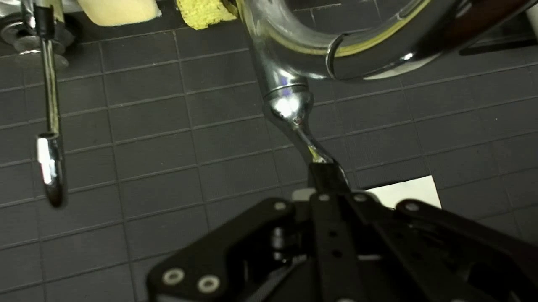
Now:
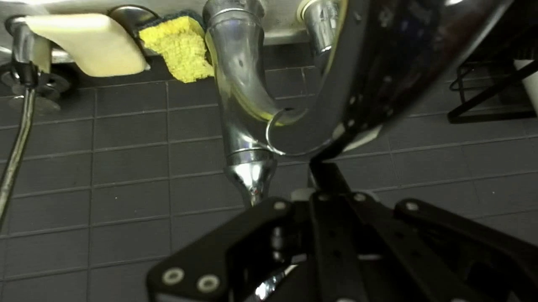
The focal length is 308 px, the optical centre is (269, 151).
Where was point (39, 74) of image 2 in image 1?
[55, 22]
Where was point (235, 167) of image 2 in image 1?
[275, 105]
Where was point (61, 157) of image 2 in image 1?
[75, 117]
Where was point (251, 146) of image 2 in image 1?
[289, 82]
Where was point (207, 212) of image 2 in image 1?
[233, 158]
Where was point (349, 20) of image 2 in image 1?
moved
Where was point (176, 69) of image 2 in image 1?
[189, 14]
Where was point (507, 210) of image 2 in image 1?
[510, 134]
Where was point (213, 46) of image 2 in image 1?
out of view
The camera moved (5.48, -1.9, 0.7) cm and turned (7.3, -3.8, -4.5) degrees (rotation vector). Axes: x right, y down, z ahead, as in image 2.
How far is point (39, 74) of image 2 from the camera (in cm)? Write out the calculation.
Same point in image 1: (55, 22)
Lens distortion: small
With the camera's turn undone = (55, 22) rotated by (-7.3, 3.8, 4.5) degrees = (101, 56)
Parallax in x = 101 - 39 = 62 px
Pixels from centre = 101 - 269 = -168 px
Depth = (focal length * move right - pixels from centre * move ahead) / parallax = (308 * 5.48 - (-168) * 0.7) / 62 = (1687.84 - (-117.6)) / 62 = 1805.44 / 62 = 29.1 cm
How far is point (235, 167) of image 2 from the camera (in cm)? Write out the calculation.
Same point in image 1: (275, 105)
Lens distortion: small
With the camera's turn undone = (275, 105) rotated by (-7.3, 3.8, 4.5) degrees = (297, 146)
Parallax in x = 297 - 235 = 62 px
Pixels from centre = 297 - 269 = 28 px
Depth = (focal length * move right - pixels from centre * move ahead) / parallax = (308 * 5.48 - 28 * 0.7) / 62 = (1687.84 - 19.6) / 62 = 1668.24 / 62 = 26.9 cm
